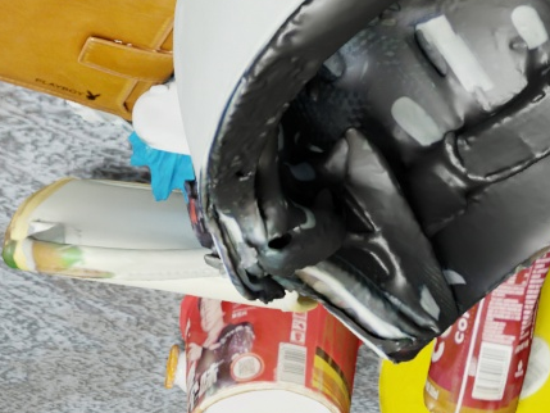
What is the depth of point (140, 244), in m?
0.616
